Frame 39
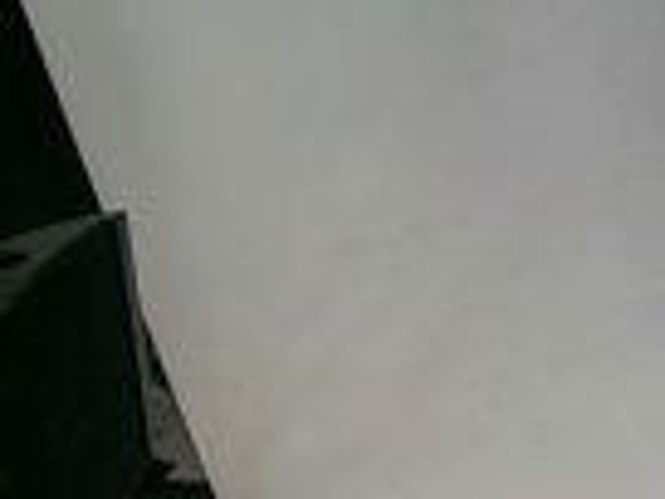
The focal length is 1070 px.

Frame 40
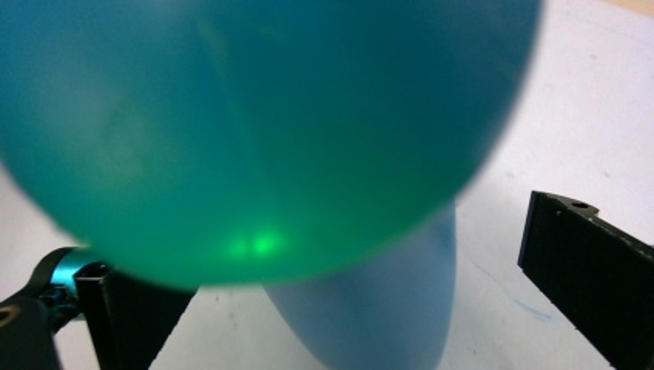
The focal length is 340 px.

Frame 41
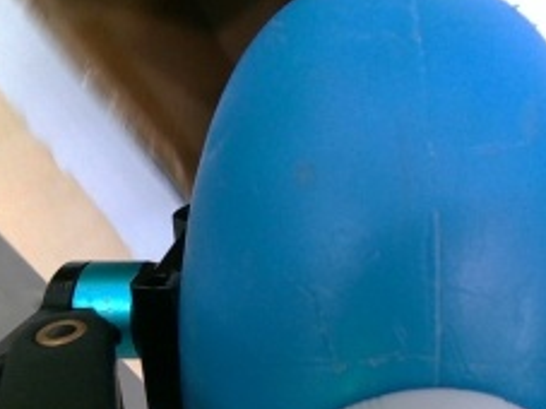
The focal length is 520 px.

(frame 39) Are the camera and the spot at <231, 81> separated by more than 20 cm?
Yes.
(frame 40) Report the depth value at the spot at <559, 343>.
13.3 cm.
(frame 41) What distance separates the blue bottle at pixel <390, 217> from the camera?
6.7 cm.
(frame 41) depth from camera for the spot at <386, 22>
7.8 cm.
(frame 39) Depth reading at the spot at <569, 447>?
31.2 cm.
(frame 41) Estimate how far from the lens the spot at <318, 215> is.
6.9 cm.
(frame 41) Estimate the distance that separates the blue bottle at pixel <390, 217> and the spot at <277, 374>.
2.5 cm.
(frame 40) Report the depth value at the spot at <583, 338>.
13.3 cm.
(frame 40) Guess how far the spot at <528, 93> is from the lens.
20.8 cm.
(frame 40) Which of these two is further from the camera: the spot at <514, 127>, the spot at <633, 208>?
The spot at <514, 127>.
